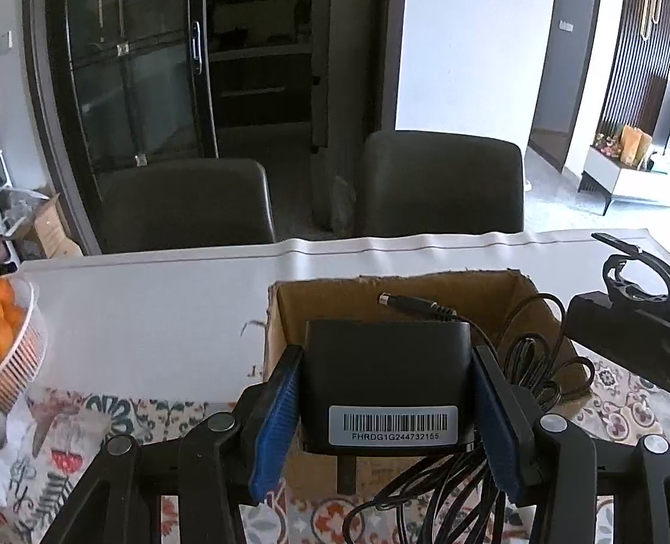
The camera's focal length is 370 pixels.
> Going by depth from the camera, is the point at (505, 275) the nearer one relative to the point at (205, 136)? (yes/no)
Yes.
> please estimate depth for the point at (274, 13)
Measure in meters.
2.58
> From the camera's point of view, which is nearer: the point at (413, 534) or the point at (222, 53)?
point at (413, 534)
